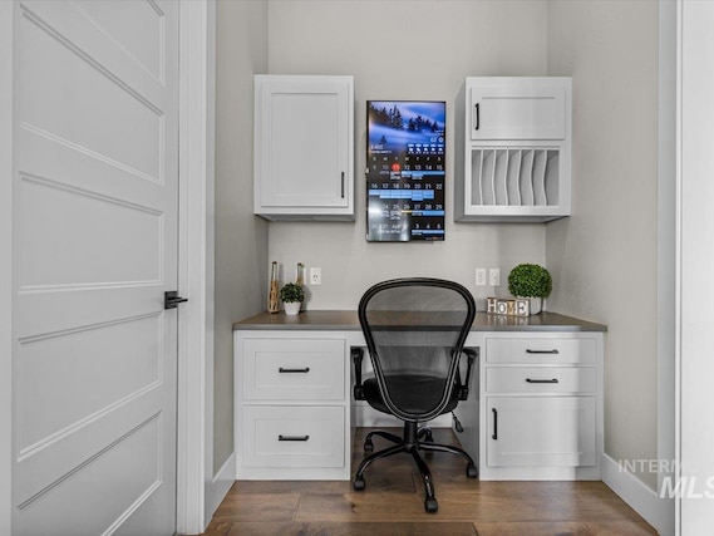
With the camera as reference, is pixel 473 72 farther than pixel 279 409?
Yes

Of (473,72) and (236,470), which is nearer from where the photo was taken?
(236,470)

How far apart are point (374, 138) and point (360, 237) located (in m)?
0.64

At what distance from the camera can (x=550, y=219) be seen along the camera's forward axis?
2.55 meters

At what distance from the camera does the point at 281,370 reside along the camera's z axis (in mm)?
2044

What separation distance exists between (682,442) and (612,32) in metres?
1.85

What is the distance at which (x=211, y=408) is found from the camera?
174 cm

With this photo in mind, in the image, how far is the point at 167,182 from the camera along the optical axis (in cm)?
156

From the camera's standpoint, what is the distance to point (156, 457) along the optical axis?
1506 millimetres

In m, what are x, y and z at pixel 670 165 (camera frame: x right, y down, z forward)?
(1.20, -0.39, 1.53)

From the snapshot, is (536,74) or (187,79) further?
(536,74)

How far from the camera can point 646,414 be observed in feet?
5.55

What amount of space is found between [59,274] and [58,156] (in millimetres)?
282

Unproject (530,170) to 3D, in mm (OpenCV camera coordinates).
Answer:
(1054, -595, 2464)

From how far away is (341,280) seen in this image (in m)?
2.76

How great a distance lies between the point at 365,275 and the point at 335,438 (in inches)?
42.7

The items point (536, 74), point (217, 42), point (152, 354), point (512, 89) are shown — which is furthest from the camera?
point (536, 74)

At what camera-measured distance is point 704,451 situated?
1.46m

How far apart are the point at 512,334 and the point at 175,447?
1.59 m

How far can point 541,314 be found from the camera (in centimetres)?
252

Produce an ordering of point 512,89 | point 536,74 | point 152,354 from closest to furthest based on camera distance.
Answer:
1. point 152,354
2. point 512,89
3. point 536,74

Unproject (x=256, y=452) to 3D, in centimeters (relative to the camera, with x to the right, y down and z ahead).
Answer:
(-49, 91, 205)

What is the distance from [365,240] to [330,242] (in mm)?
236
